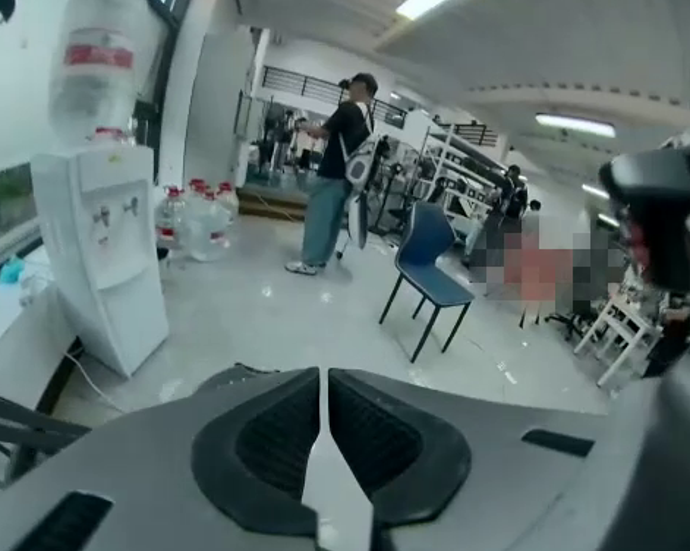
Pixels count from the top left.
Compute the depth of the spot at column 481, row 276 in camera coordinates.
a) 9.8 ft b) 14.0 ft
a
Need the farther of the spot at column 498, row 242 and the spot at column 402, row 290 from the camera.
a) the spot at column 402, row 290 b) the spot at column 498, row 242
b
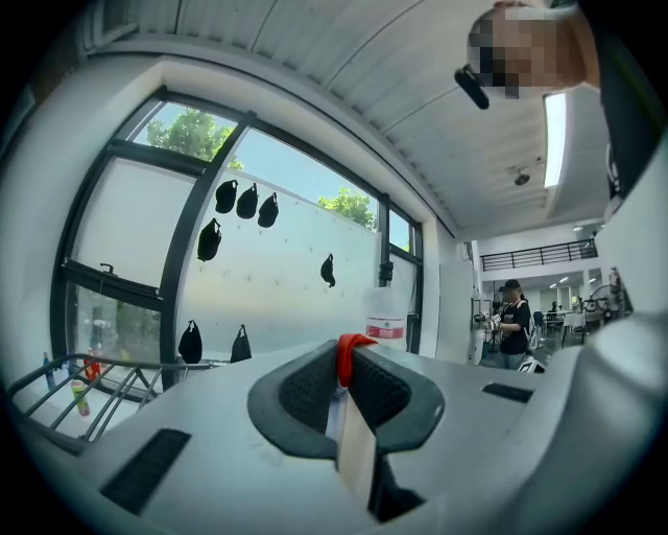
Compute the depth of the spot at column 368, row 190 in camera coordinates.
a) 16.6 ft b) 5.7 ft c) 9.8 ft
b
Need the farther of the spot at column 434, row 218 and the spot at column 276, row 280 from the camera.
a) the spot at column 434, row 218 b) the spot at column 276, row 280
a
